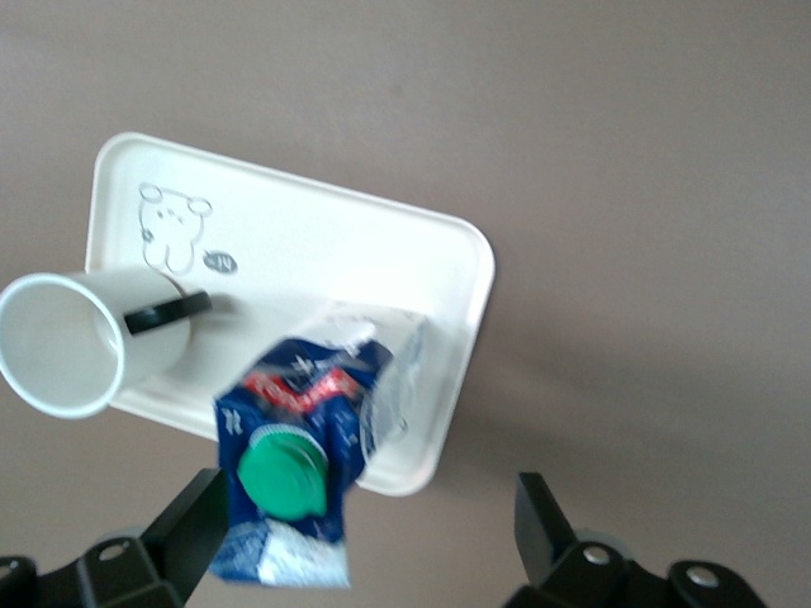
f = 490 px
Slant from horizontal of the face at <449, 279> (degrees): 1
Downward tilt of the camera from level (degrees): 76
